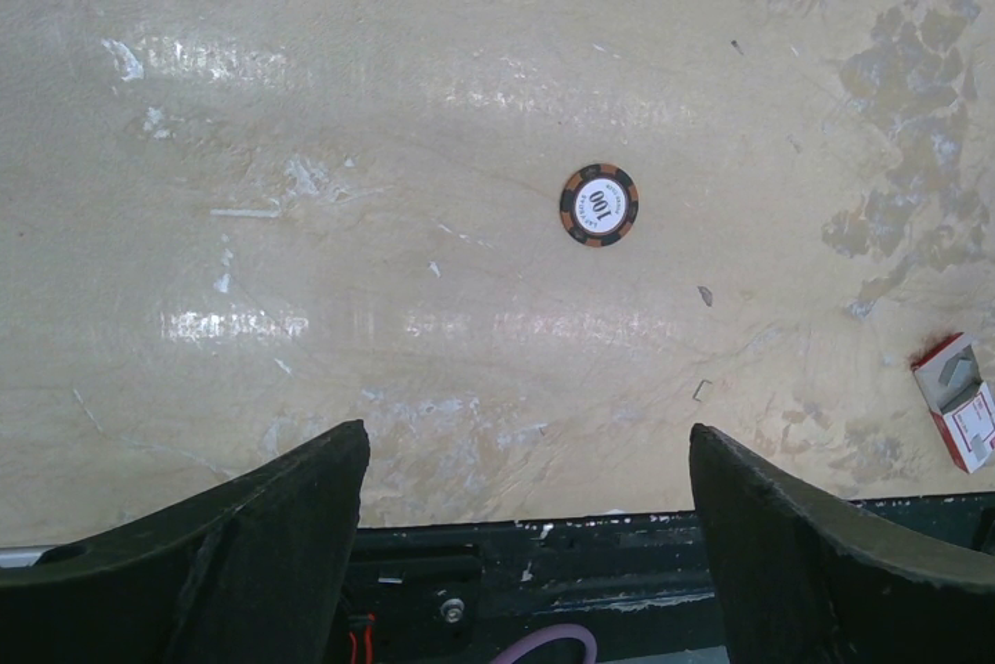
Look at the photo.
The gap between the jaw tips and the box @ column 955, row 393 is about 38.5 centimetres.
